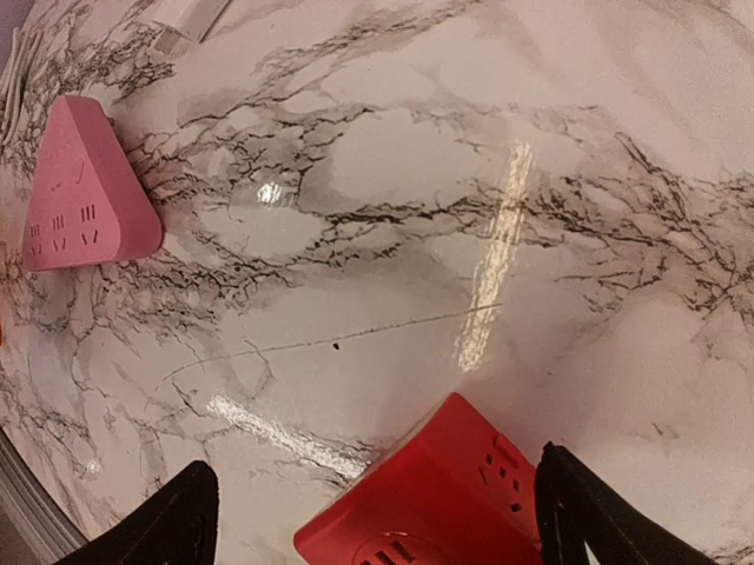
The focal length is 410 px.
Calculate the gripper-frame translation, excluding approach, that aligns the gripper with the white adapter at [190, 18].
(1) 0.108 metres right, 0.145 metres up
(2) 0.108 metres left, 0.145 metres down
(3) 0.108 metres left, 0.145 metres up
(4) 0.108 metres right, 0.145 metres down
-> 3
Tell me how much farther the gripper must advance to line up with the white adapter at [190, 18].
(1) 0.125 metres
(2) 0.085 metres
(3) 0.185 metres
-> 3
